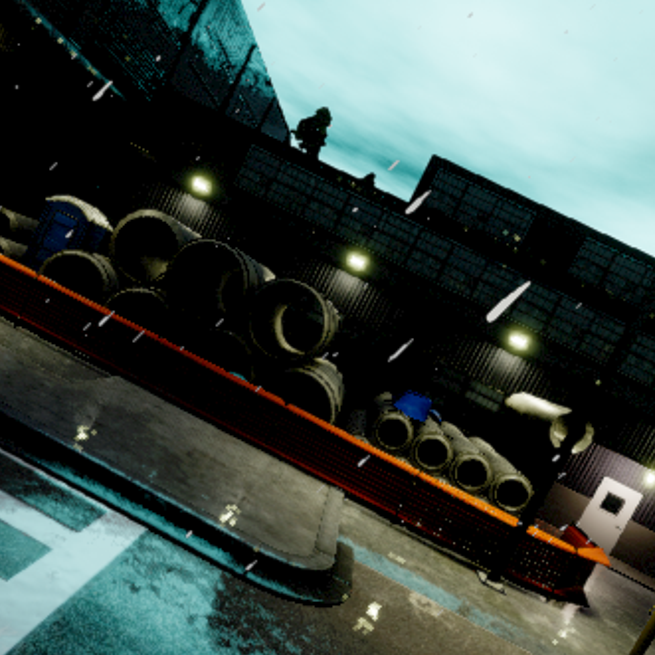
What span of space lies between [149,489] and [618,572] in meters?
18.2

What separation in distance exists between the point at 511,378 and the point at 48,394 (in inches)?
620

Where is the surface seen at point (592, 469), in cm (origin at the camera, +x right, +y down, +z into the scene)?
(950, 525, 2320)

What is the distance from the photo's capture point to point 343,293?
2184cm

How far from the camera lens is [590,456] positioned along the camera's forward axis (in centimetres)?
2322

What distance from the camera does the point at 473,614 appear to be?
10347mm

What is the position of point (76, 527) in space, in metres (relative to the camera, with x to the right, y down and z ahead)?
(-2.83, 2.27, 6.81)

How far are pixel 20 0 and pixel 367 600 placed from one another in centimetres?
1666

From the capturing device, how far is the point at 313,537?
9478 mm

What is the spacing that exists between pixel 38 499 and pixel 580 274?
865 inches

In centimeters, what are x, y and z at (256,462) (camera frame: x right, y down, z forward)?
(-139, 263, 1193)

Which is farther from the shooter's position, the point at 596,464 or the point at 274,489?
the point at 596,464

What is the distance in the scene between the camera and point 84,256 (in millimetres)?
15903

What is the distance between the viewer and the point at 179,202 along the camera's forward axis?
874 inches

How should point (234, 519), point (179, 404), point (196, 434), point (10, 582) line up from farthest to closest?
point (179, 404) > point (196, 434) > point (234, 519) > point (10, 582)

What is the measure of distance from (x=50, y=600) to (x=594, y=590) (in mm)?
15151

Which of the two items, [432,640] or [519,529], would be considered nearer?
[432,640]

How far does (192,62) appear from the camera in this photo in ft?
102

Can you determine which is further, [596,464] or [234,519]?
[596,464]

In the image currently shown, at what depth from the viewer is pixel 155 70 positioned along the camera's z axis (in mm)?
27562

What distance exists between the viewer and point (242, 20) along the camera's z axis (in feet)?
112

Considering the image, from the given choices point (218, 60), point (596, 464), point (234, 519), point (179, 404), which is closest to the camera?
point (234, 519)

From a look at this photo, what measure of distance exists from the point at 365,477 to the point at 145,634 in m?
7.67
